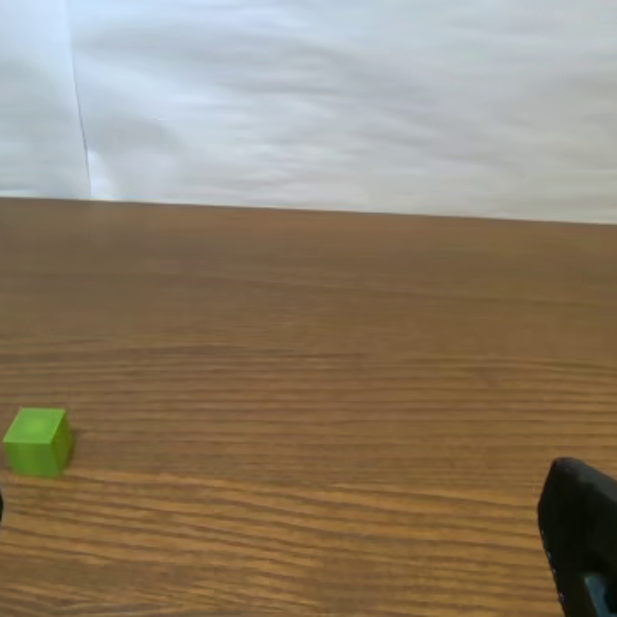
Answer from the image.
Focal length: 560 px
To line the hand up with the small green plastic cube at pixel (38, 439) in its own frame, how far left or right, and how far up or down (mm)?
left: 125, down: 126
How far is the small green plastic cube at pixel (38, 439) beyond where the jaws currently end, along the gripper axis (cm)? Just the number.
15.5
